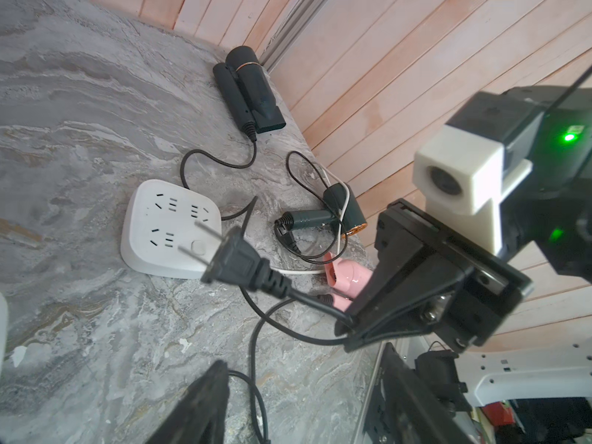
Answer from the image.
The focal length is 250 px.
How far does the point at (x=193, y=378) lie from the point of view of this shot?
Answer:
roughly 25.2 cm
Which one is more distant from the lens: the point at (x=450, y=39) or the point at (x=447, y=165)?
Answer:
the point at (x=450, y=39)
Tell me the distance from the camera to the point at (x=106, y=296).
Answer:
roughly 23.2 cm
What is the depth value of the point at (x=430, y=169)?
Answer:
roughly 11.7 cm
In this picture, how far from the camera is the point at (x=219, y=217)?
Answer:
roughly 32.2 cm
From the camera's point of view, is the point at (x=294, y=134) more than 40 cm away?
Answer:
yes
